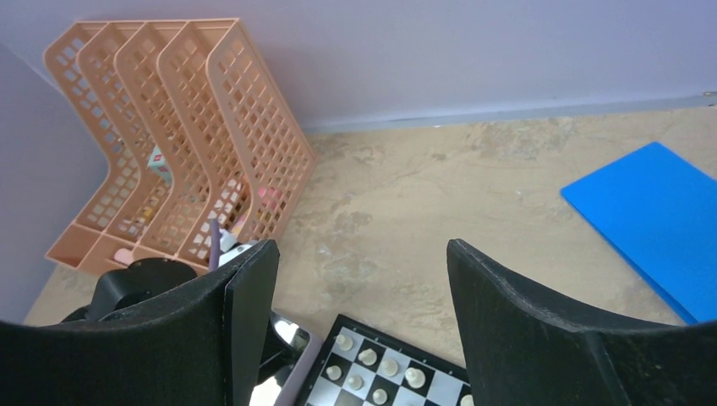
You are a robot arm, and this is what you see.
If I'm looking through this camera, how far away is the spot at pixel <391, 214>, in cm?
Relative to the camera, the spot at pixel <391, 214> sits at a depth of 56.4 centimetres.
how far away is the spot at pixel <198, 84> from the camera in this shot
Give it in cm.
The estimated depth of the spot at pixel <198, 84> from the camera is 50.0 centimetres.
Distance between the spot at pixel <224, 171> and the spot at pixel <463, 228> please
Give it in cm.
The Euclidean distance from the spot at pixel <224, 171> to the spot at pixel <463, 228> measures 37.0 centimetres.
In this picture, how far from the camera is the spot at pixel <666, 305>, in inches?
The camera is separated from the spot at pixel <666, 305> by 16.2 inches.
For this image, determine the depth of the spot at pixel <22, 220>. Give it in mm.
The camera sees the spot at pixel <22, 220> at a depth of 655 millimetres.
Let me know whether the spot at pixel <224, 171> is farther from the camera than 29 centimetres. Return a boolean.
true
